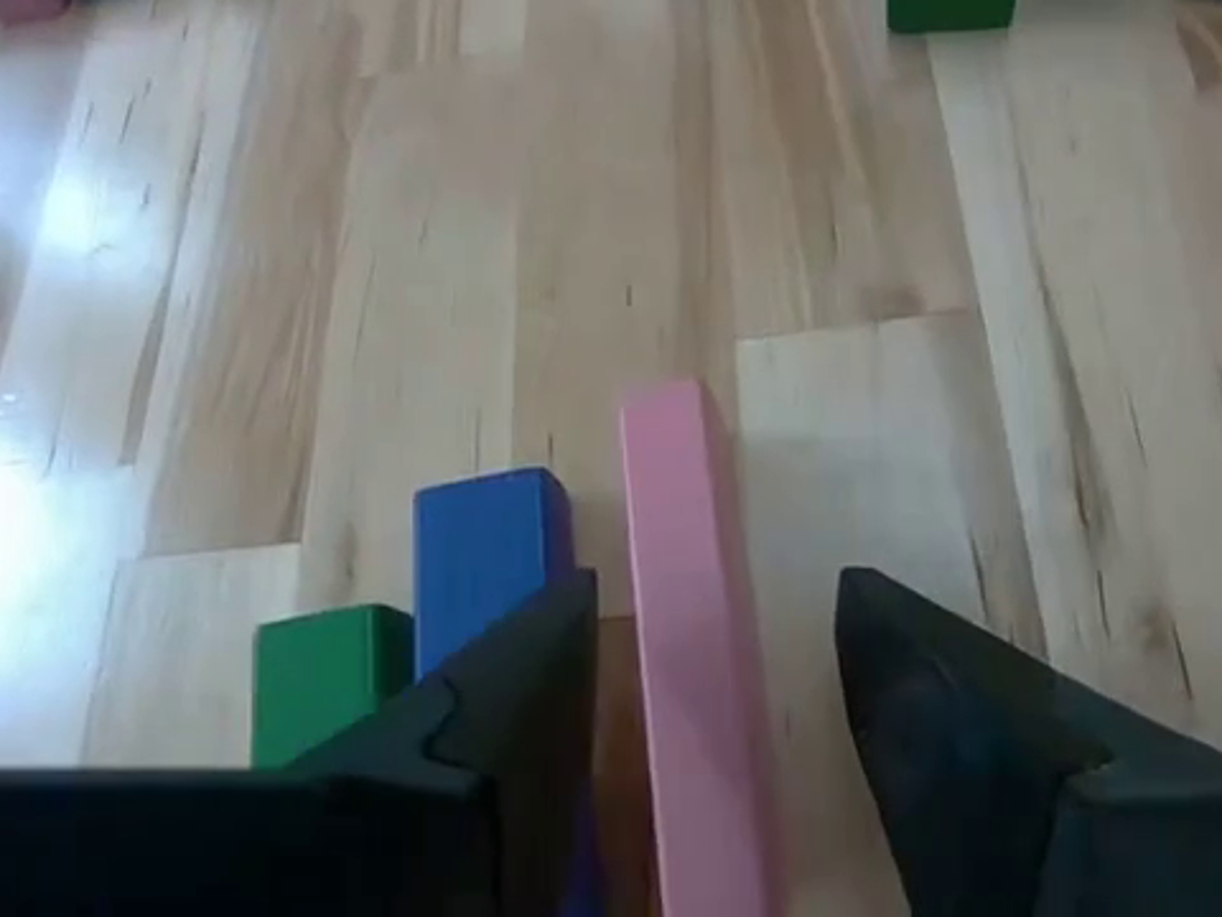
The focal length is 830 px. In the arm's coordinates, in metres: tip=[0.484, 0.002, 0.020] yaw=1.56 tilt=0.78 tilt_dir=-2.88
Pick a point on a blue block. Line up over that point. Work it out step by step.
Blue block: at (490, 543)
Where the gripper would land: (758, 645)
Offset right in the image: about -0.042 m
Offset up in the image: about 0.017 m
Image right, in the arm's axes = (cos(yaw), sin(yaw)) = (cos(1.56), sin(1.56)) = (0.011, 1.000)
Image up, in the arm's axes = (-sin(yaw), cos(yaw)) = (-1.000, 0.011)
Move = offset right * image right + offset up * image up = -0.042 * (0.011, 1.000) + 0.017 * (-1.000, 0.011) = (-0.017, -0.042) m
New position = tip + move = (0.484, 0.002) + (-0.017, -0.042) = (0.467, -0.040) m
Length of the move = sqrt((-0.017)^2 + (-0.042)^2) = 0.045 m
Lined up before the move (within 0.02 m)? 0.045 >= 0.02, so no
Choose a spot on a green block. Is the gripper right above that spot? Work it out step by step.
Green block: at (329, 668)
Where the gripper would land: (758, 645)
Offset right in the image: about -0.070 m
Offset up in the image: about -0.003 m
Image right, in the arm's axes = (cos(yaw), sin(yaw)) = (cos(1.56), sin(1.56)) = (0.011, 1.000)
Image up, in the arm's axes = (-sin(yaw), cos(yaw)) = (-1.000, 0.011)
Move = offset right * image right + offset up * image up = -0.070 * (0.011, 1.000) + (-0.003) * (-1.000, 0.011) = (0.002, -0.070) m
New position = tip + move = (0.484, 0.002) + (0.002, -0.070) = (0.486, -0.068) m
Length of the move = sqrt(0.002^2 + (-0.070)^2) = 0.070 m
Lined up (within 0.02 m)? 0.070 >= 0.02, so no
